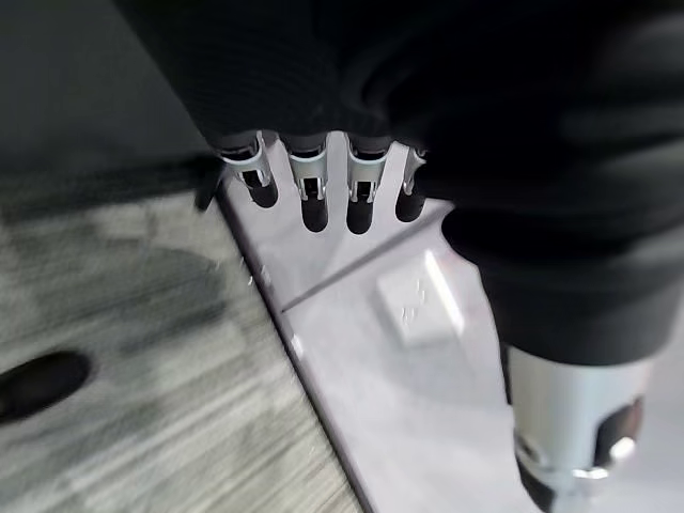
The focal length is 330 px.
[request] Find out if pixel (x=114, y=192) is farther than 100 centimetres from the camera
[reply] no
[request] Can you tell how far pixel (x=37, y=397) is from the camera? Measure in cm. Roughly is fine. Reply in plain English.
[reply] The depth of pixel (x=37, y=397) is 46 centimetres.
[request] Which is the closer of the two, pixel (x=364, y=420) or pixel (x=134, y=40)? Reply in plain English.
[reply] Between pixel (x=364, y=420) and pixel (x=134, y=40), the one more in the foreground is pixel (x=134, y=40).
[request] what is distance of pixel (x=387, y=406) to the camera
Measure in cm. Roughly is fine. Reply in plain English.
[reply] The distance between the camera and pixel (x=387, y=406) comes out to 49 centimetres.
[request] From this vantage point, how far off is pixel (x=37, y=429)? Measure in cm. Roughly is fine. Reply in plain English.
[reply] The scene depth at pixel (x=37, y=429) is 46 centimetres.
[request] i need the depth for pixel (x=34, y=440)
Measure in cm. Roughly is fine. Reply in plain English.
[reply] Along the camera's viewing axis, pixel (x=34, y=440) is 45 centimetres out.
